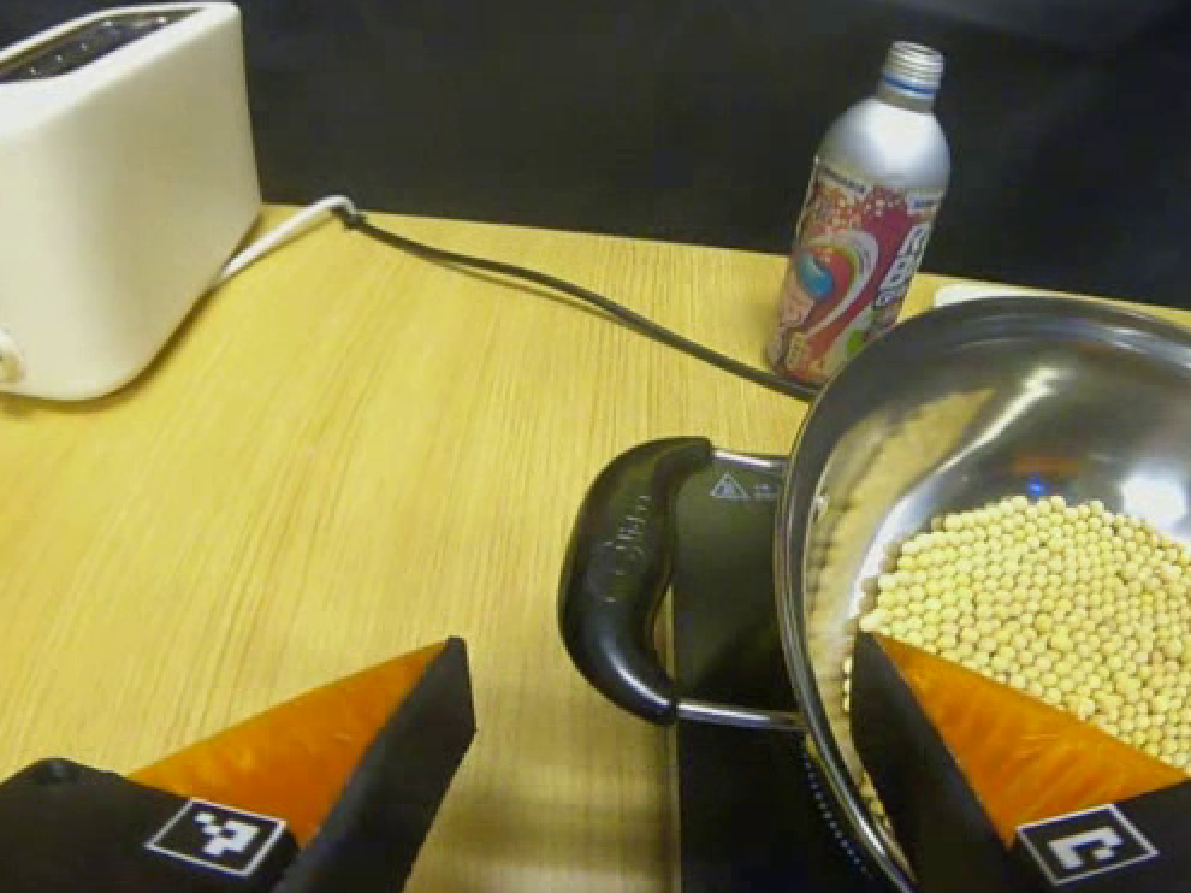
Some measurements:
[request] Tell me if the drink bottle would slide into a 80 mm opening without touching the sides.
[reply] Yes.
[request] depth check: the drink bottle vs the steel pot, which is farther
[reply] drink bottle
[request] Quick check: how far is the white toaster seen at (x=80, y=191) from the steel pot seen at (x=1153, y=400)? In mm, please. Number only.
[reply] 423
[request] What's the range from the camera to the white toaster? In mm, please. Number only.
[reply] 229
